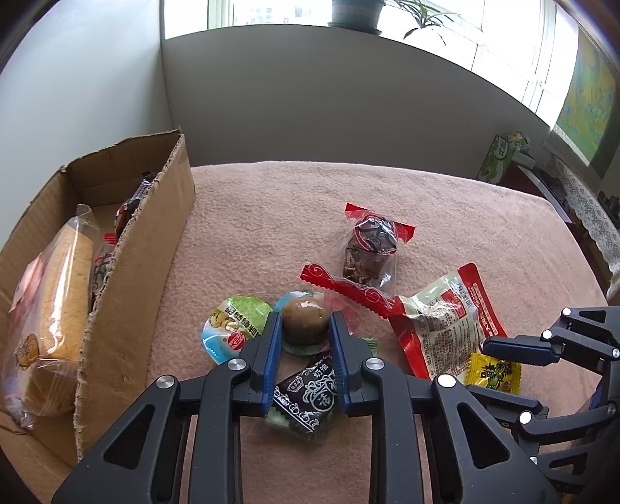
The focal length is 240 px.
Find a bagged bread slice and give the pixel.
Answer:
[50, 310]

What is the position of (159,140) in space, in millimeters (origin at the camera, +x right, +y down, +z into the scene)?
(-120, -96, 151)

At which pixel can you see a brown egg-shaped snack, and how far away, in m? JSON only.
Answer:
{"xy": [305, 316], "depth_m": 0.114}

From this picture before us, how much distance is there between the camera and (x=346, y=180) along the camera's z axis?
223 mm

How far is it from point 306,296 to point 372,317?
43mm

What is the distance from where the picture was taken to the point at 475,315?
0.129 meters

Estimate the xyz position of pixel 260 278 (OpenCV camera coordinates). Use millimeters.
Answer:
(-28, 13, 147)

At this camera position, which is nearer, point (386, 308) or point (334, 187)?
point (386, 308)

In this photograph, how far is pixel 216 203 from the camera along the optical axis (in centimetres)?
19.0

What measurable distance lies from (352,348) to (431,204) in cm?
19.2

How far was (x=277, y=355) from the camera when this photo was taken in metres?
0.094

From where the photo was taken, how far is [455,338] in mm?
118

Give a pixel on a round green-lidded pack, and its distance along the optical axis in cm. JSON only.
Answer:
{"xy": [236, 318], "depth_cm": 11.3}

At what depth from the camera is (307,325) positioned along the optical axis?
0.113 meters

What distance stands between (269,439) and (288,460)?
0.047ft

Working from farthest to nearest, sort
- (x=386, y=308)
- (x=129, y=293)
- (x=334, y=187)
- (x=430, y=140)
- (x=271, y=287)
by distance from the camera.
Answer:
(x=430, y=140) > (x=334, y=187) > (x=271, y=287) > (x=386, y=308) > (x=129, y=293)

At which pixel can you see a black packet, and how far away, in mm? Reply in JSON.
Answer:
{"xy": [306, 396], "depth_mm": 97}

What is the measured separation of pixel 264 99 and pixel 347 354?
24.61 inches

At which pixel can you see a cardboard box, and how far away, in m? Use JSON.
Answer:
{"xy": [136, 271], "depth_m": 0.093}

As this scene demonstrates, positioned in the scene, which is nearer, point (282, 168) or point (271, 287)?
point (271, 287)

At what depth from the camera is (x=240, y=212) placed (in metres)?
0.183

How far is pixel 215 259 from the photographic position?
15.3cm
